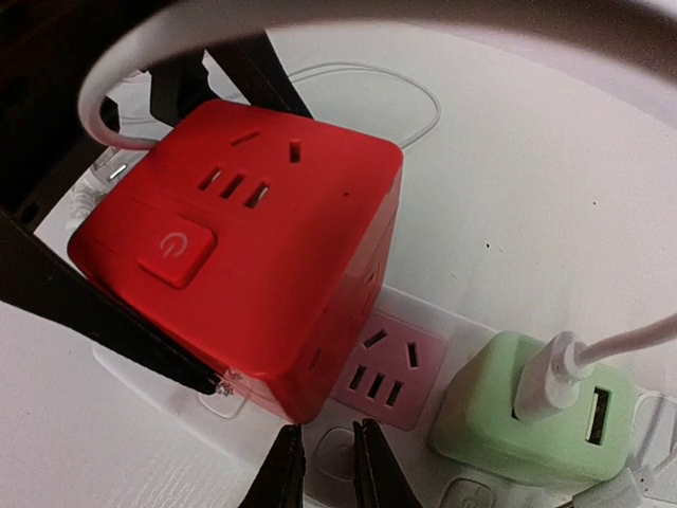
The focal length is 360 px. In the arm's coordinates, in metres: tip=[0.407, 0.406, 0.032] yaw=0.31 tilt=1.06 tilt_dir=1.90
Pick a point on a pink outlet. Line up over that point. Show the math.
Pink outlet: pixel (386, 380)
Spot straight below the gripper: (329, 441)
Offset right in the image ≈ 0.018 m
Offset up in the image ≈ 0.018 m
Image right, in the arm's axes = (cos(yaw), sin(yaw)) = (cos(0.31), sin(0.31)) = (0.952, 0.305)
Image up, in the arm's axes = (-sin(yaw), cos(yaw)) = (-0.305, 0.952)
Move = offset right · image right + offset up · image up = 0.018 · (0.952, 0.305) + 0.018 · (-0.305, 0.952) = (0.012, 0.023) m
Goal = tip + move = (0.407, 0.406) + (0.012, 0.023) = (0.419, 0.429) m
Distance to move = √(0.012² + 0.023²) = 0.026 m
Lined up already (within 0.02 m)? 0.026 ≥ 0.02, so no
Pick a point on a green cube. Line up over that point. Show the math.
Green cube: pixel (551, 452)
Spot straight below the gripper: (329, 441)
Offset right in the image ≈ 0.046 m
Offset up in the image ≈ -0.011 m
Image right, in the arm's axes = (cos(yaw), sin(yaw)) = (cos(0.31), sin(0.31)) = (0.952, 0.305)
Image up, in the arm's axes = (-sin(yaw), cos(yaw)) = (-0.305, 0.952)
Move = offset right · image right + offset up · image up = 0.046 · (0.952, 0.305) + (-0.011) · (-0.305, 0.952) = (0.047, 0.004) m
Goal = tip + move = (0.407, 0.406) + (0.047, 0.004) = (0.454, 0.410) m
Distance to move = √(0.047² + 0.004²) = 0.047 m
Lined up already (within 0.02 m)? 0.047 ≥ 0.02, so no
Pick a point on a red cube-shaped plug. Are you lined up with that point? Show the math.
Red cube-shaped plug: pixel (245, 235)
Spot straight below the gripper: (329, 441)
Offset right in the image ≈ -0.011 m
Offset up in the image ≈ 0.030 m
Image right, in the arm's axes = (cos(yaw), sin(yaw)) = (cos(0.31), sin(0.31)) = (0.952, 0.305)
Image up, in the arm's axes = (-sin(yaw), cos(yaw)) = (-0.305, 0.952)
Move = offset right · image right + offset up · image up = -0.011 · (0.952, 0.305) + 0.030 · (-0.305, 0.952) = (-0.020, 0.025) m
Goal = tip + move = (0.407, 0.406) + (-0.020, 0.025) = (0.387, 0.431) m
Distance to move = √((-0.020)² + 0.025²) = 0.032 m
Lined up (within 0.02 m)? 0.032 ≥ 0.02, so no
